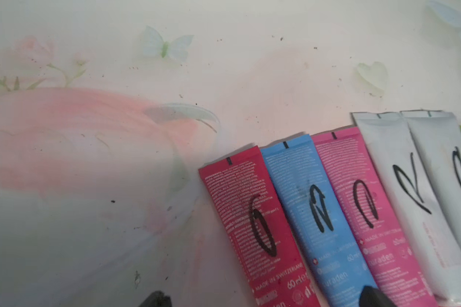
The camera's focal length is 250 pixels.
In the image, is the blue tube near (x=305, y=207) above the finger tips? Yes.
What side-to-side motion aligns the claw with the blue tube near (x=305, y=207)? 0.026 m to the right.
